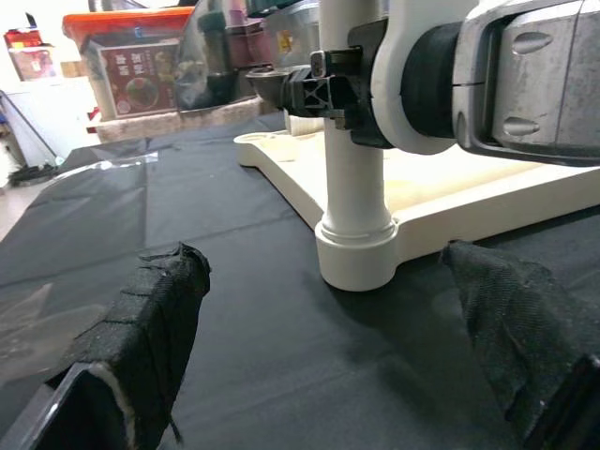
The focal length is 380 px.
[request] how far away is the surface at (382,361) from the surface at (521,148)
[reply] Estimated: 128 mm.
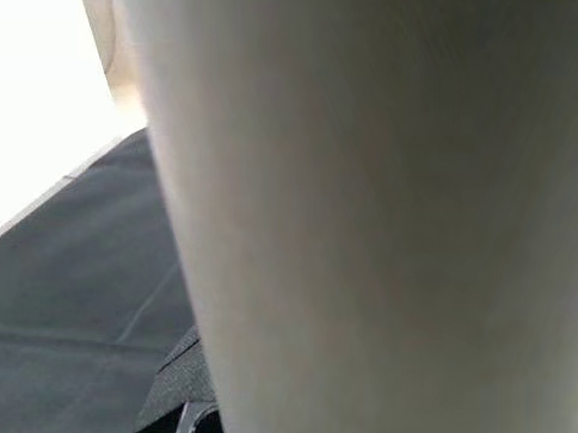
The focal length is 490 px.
[request] how far away is the surface at (344,204) from the surface at (552,214)
[reply] Estimated: 19 mm.
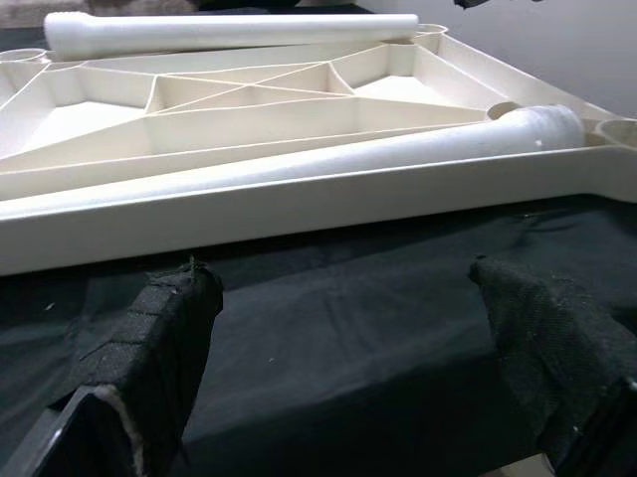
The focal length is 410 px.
[request] how far away is the surface at (44,114) from the surface at (565,454)
[reply] Estimated: 450 mm.
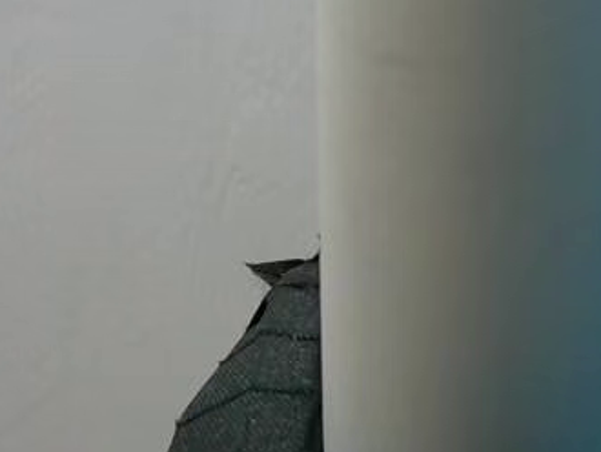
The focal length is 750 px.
[request] how far away is the surface at (310,445) from the surface at (317,385)
[reply] Estimated: 6 mm.
